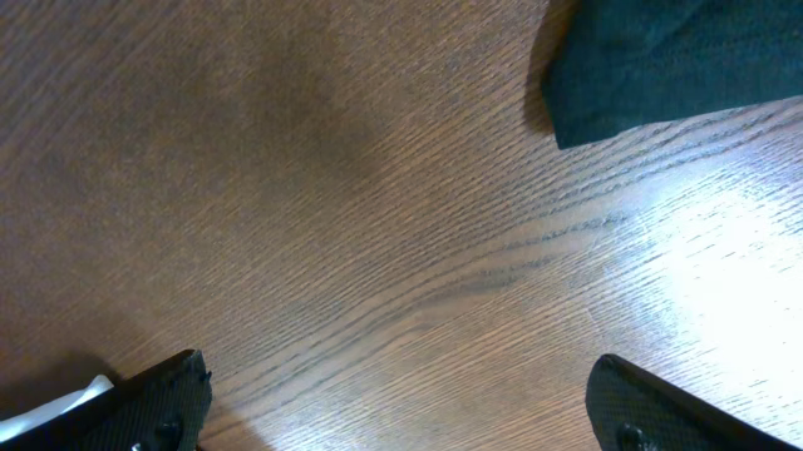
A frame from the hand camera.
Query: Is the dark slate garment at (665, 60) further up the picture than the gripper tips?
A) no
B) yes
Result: B
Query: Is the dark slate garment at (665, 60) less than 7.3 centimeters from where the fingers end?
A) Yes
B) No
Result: B
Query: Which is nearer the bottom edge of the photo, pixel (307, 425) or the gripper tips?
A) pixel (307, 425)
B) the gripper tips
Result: A
